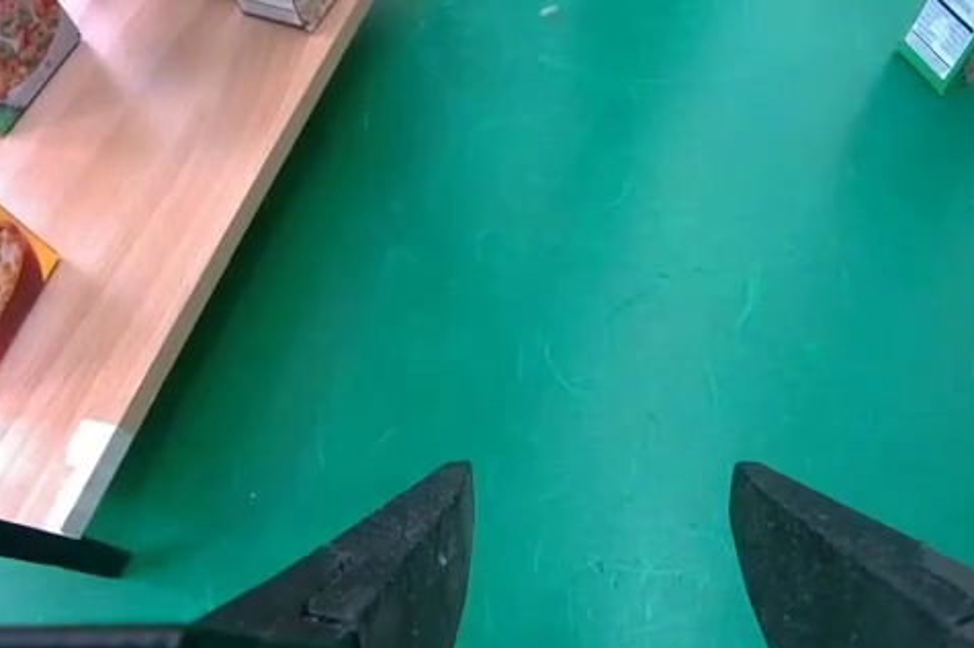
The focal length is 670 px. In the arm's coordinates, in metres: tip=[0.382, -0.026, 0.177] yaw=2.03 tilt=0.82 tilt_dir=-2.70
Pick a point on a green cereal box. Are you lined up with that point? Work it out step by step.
Green cereal box: at (972, 37)
Going straight down, the gripper lands at: (565, 623)
Gap right in the picture ≈ 0.221 m
Gap up in the picture ≈ 0.287 m
Picture right, in the arm's axes = (cos(yaw), sin(yaw)) = (cos(2.03), sin(2.03)) = (-0.443, 0.896)
Picture up, in the arm's axes = (-sin(yaw), cos(yaw)) = (-0.896, -0.443)
Move = gap right * picture right + gap up * picture up = 0.221 * (-0.443, 0.896) + 0.287 * (-0.896, -0.443) = (-0.355, 0.071) m
Target = tip + move = (0.382, -0.026) + (-0.355, 0.071) = (0.027, 0.045) m
Distance to move = sqrt((-0.355)^2 + 0.071^2) = 0.362 m
Lined up (within 0.02 m)? 0.362 >= 0.02, so no
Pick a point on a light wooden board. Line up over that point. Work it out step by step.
Light wooden board: at (131, 170)
Going straight down, the gripper lands at: (565, 623)
Gap right in the picture ≈ -0.200 m
Gap up in the picture ≈ 0.191 m
Picture right, in the arm's axes = (cos(yaw), sin(yaw)) = (cos(2.03), sin(2.03)) = (-0.443, 0.896)
Picture up, in the arm's axes = (-sin(yaw), cos(yaw)) = (-0.896, -0.443)
Move = gap right * picture right + gap up * picture up = -0.200 * (-0.443, 0.896) + 0.191 * (-0.896, -0.443) = (-0.083, -0.264) m
Target = tip + move = (0.382, -0.026) + (-0.083, -0.264) = (0.299, -0.290) m
Distance to move = sqrt((-0.083)^2 + (-0.264)^2) = 0.277 m
Already lined up (within 0.02 m)? 0.277 >= 0.02, so no
